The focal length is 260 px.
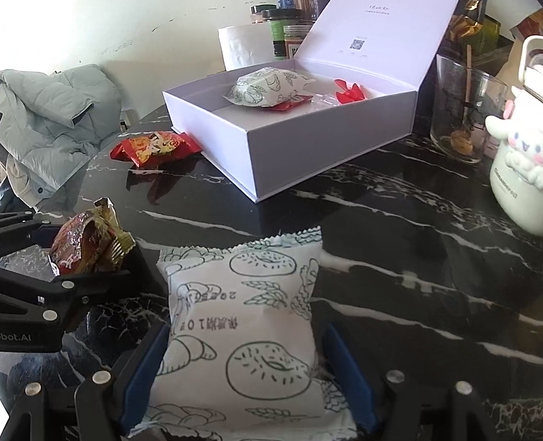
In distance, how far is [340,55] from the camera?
1.014 ft

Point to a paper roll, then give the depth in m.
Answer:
(246, 51), 0.348 m

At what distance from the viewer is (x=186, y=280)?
10.0 cm

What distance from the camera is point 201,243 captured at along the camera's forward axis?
17.2 cm

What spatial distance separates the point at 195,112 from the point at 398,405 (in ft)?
0.818

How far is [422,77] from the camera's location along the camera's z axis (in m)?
0.229

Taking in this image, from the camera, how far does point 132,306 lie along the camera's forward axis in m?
0.139

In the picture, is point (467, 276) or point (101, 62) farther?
point (101, 62)

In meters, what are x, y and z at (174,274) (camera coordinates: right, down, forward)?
(-0.042, 0.023, 0.105)

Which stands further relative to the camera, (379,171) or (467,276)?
(379,171)

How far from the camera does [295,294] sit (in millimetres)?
102

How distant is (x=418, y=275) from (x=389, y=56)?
277mm

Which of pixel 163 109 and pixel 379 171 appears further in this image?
pixel 163 109

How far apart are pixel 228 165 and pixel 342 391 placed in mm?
186

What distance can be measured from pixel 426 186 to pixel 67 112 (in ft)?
2.883

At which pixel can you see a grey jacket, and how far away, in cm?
(48,121), 54.6 cm

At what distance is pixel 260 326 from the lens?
83 millimetres

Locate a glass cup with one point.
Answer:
(464, 112)

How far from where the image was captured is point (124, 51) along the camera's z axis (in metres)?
0.642

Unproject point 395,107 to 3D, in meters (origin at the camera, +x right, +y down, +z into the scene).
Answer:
(0.129, -0.120, 0.228)

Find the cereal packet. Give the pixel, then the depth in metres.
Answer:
[90,247], 0.129 metres

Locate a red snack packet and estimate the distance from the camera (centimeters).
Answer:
(153, 150), 23.3 centimeters

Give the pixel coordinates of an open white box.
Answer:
(292, 133)
